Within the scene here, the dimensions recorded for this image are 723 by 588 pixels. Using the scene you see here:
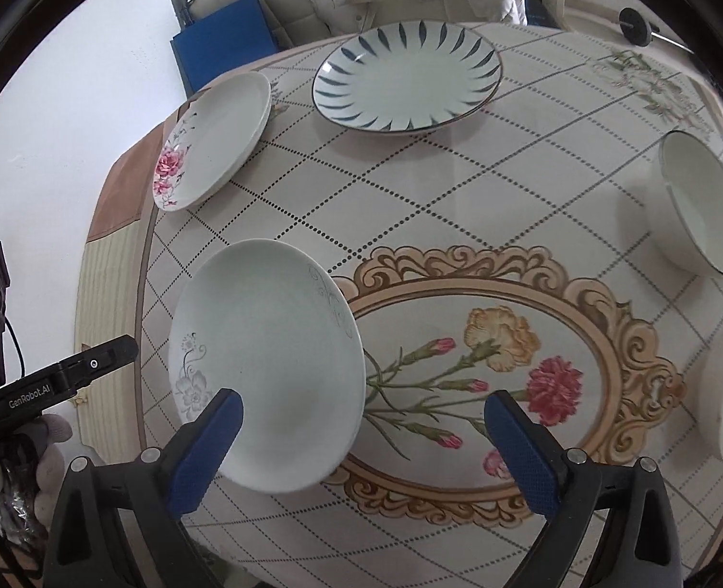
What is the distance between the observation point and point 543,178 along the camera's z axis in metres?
0.184

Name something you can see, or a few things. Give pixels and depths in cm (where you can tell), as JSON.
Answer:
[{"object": "blue-leaf plate", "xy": [407, 72], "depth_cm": 23.7}, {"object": "blue mat", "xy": [220, 39]}]

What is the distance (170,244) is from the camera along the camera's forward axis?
0.318 meters

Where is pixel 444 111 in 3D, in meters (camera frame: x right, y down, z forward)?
(0.072, -0.161, 0.217)

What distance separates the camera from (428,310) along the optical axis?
202mm

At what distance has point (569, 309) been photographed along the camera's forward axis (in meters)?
0.168

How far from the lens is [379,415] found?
0.665 feet

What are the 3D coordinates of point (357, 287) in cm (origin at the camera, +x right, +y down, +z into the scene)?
(-0.3, -0.5, 22.2)

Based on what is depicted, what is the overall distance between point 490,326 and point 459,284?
36 mm

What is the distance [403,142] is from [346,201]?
0.233 feet

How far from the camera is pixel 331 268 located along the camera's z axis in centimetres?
23.2

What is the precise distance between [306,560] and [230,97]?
0.569m

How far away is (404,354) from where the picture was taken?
20.4cm

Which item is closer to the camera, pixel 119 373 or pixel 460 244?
pixel 460 244

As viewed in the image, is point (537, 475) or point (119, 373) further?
point (119, 373)

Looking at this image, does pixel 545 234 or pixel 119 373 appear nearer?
pixel 545 234

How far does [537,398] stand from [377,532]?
166mm

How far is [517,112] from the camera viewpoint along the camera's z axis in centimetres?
19.5
